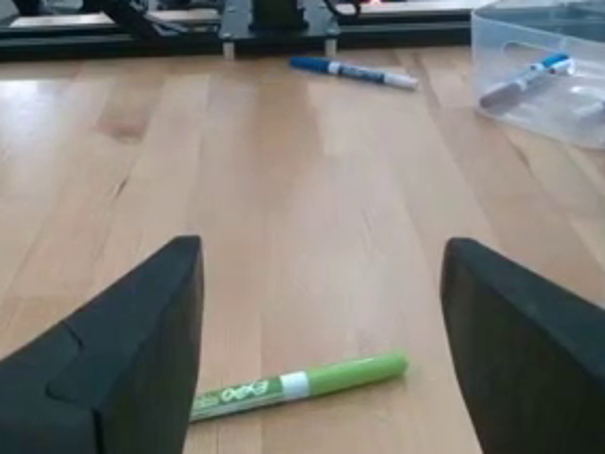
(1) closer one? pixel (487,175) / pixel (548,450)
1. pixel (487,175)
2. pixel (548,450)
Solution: 2
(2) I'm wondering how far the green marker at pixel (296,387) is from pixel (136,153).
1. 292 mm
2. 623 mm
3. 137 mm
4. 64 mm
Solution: 1
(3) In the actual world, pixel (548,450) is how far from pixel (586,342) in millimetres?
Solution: 14 mm
